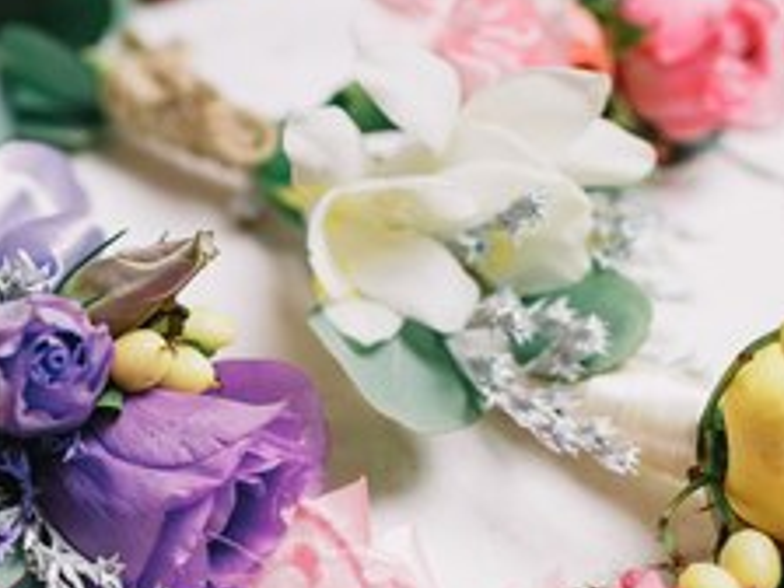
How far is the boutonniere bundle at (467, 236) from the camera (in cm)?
43.1
